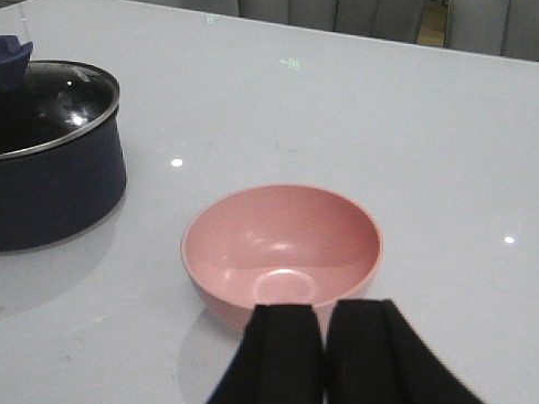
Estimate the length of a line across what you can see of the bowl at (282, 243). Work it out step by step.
Actual size ≈ 12.8 cm
Edge pixels: (182, 257), (380, 257)
Size in the image = 380 - 182 = 198 px
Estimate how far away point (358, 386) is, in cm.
8.3
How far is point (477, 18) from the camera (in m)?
1.143
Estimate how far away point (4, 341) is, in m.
0.365
